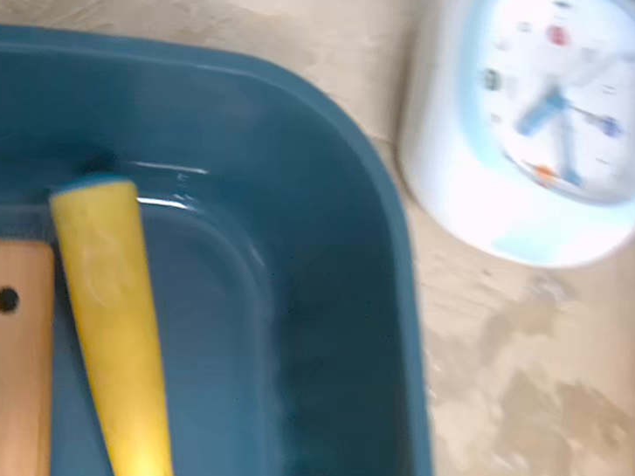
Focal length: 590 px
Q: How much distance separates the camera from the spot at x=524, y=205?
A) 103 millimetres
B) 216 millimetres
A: B
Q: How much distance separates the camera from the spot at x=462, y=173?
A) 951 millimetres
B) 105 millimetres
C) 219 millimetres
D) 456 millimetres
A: C
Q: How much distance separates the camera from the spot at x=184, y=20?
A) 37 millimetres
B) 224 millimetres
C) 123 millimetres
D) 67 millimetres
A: B
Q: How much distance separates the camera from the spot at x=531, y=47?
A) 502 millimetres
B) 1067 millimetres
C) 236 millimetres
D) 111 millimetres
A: C
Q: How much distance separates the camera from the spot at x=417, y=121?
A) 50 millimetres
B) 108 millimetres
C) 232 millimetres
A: C
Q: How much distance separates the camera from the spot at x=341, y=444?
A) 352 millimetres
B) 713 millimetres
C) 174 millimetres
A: C
